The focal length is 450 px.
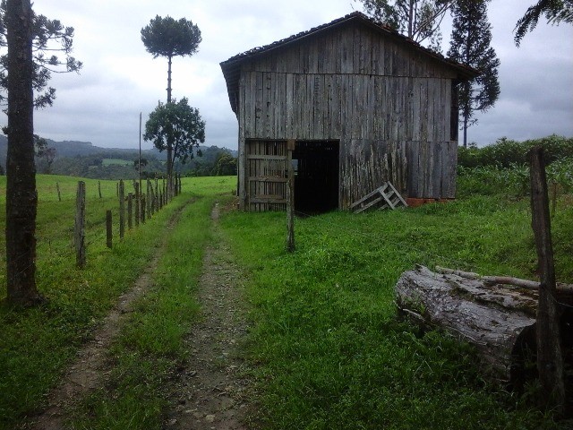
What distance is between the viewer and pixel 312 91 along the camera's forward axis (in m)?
16.8

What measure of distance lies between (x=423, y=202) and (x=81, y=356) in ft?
48.0

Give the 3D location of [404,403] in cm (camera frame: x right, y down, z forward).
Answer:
(111, 177, 419)

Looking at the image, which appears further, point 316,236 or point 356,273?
point 316,236

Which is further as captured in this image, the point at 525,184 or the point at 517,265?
the point at 525,184

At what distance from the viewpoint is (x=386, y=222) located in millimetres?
13648

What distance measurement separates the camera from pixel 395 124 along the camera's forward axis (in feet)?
56.6

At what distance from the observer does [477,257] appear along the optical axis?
9.17 m

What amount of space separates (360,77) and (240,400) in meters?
14.6

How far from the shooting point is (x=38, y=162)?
74.1 metres

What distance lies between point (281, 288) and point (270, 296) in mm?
391

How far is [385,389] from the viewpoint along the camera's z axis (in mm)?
4418

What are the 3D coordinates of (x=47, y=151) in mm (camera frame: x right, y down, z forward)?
(-34725, -9186, 64938)

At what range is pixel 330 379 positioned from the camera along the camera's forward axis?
4.65 metres

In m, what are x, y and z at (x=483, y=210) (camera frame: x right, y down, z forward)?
(6.48, -0.13, 14.66)

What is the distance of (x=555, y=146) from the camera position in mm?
26766

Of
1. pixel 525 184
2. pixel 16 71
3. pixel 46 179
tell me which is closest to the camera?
pixel 16 71

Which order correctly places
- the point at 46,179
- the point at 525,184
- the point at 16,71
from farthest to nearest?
1. the point at 46,179
2. the point at 525,184
3. the point at 16,71

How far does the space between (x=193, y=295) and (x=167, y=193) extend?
20.8 meters

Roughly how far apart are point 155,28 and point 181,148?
10496 millimetres

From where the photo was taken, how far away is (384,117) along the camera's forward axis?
17203mm

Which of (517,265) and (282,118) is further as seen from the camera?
(282,118)

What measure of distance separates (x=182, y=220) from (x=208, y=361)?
12483 millimetres
